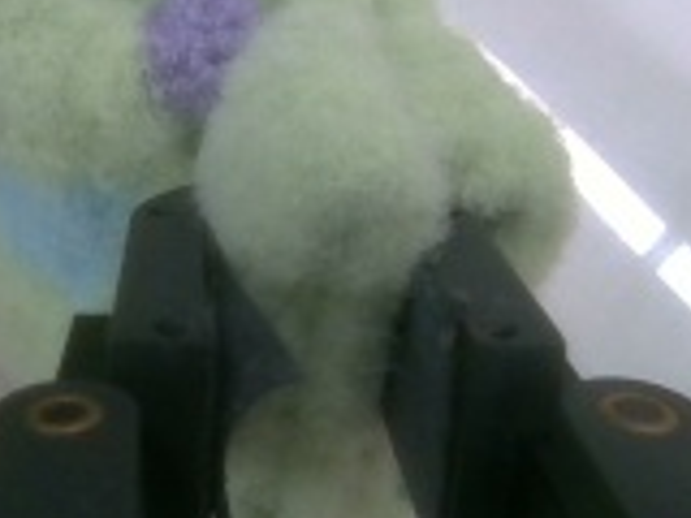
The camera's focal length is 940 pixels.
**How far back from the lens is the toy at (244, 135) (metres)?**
Estimated at 0.083 m.

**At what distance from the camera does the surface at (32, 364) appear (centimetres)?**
It's about 11.8 cm away.

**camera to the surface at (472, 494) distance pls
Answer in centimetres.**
It's roughly 7.8 cm from the lens.

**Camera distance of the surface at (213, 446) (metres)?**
That's 0.076 m.

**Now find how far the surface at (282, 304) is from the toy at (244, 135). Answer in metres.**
roughly 0.016 m

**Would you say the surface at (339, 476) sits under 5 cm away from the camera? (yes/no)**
no

